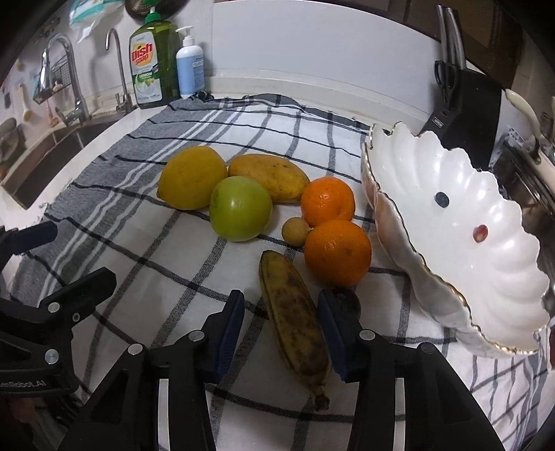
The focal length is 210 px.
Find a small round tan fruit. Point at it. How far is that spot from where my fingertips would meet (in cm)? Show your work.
Where the fingertips would meet: pixel (282, 297), depth ~ 12.9 cm
Small round tan fruit: pixel (295, 231), depth ~ 16.0 cm
Forward = object depth - fingertip depth = 16.0 - 12.9 = 3.1 cm
Right of the fingertips ~ 1.0 cm
Down from the fingertips ~ -4.2 cm
Total distance = sqrt(forward**2 + right**2 + down**2) = sqrt(3.1**2 + 1.0**2 + (-4.2)**2) = 5.3 cm
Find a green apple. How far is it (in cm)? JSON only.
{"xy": [240, 208], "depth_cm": 14.1}
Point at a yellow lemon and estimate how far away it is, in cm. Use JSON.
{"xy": [193, 178], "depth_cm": 15.1}
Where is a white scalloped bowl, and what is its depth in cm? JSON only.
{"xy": [451, 264], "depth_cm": 17.1}
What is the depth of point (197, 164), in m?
0.15
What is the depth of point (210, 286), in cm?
14.5
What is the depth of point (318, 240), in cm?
13.7
